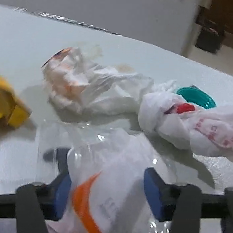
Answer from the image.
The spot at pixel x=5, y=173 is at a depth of 180 mm.
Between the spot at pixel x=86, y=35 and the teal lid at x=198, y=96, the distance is 193 mm.
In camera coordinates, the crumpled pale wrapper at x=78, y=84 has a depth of 221 mm.
